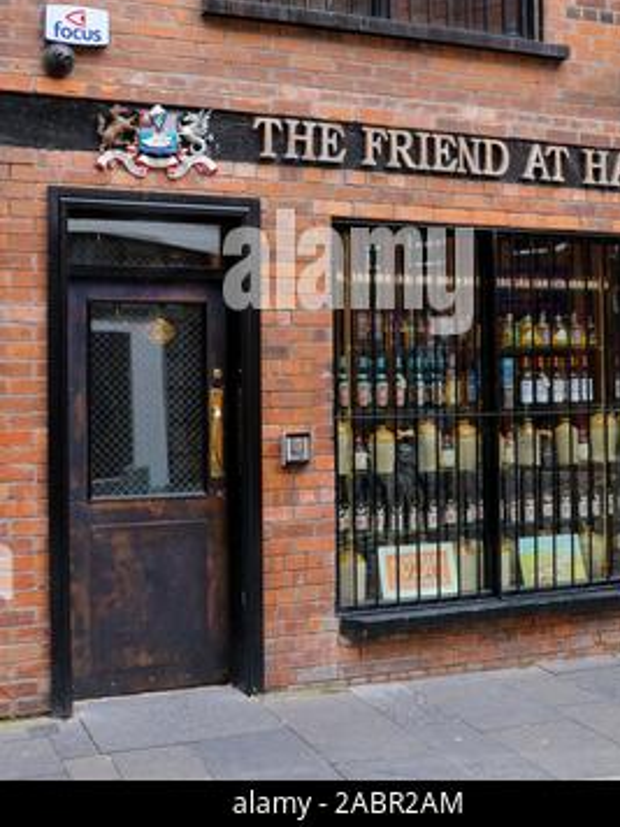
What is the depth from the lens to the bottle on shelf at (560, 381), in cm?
765.2
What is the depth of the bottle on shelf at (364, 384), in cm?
706.6
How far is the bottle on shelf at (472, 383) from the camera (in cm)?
737.9
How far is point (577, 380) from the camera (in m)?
7.721
